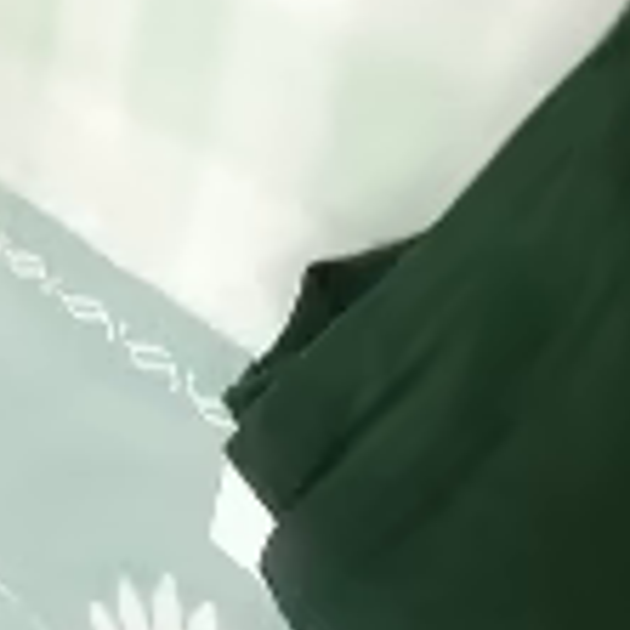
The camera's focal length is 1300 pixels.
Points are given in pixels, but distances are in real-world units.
Straight-line distance, the spot at pixel <405, 127> to the spot at pixel <235, 315>: 2.9 inches.
From the lens, the spot at pixel <354, 354> is about 11.0 inches away.
As far as I can tell, the spot at pixel <405, 127> is 10.9 inches from the camera.
Going straight from the spot at pixel <326, 14> to the spot at pixel <354, 354> covers 2.9 inches.
A straight line from the spot at pixel <292, 99> to the spot at pixel <462, 201> would be 2.3 inches long.
